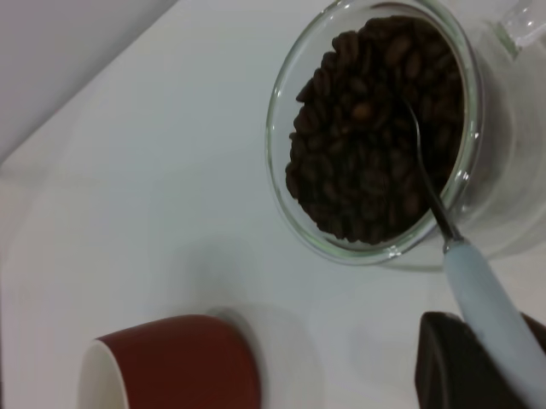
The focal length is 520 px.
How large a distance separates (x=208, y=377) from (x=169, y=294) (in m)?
0.13

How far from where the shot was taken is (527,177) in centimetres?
20.3

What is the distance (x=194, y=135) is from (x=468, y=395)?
12.71 inches

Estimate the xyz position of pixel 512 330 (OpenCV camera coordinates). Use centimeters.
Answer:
(4.8, 2.4, 10.4)

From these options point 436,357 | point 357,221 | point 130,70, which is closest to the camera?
point 436,357

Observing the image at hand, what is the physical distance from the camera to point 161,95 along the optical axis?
427 mm

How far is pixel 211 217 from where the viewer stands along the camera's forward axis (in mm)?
369

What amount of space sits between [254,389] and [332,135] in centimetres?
19.1

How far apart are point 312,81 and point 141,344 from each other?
0.603ft

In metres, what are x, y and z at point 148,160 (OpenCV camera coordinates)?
(-0.102, -0.042, 0.441)

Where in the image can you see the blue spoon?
(486, 316)

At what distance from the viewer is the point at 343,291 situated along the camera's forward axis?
273mm

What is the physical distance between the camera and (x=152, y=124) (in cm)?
43.9

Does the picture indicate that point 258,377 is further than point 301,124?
Yes

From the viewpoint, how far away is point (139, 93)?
45.8cm

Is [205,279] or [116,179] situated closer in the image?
[205,279]

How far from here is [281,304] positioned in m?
0.31

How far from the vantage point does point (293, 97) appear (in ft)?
0.65

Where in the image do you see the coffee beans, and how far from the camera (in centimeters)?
(375, 119), 17.0 centimeters
